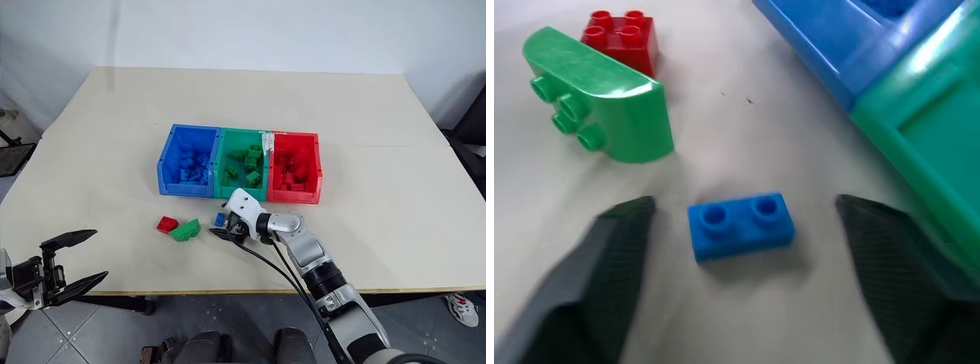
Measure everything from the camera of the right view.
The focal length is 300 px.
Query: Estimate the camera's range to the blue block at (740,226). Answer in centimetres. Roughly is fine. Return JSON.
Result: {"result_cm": 9}
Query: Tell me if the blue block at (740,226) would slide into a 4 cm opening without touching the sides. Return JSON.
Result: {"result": true}
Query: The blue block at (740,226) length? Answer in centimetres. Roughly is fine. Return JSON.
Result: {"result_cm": 3}
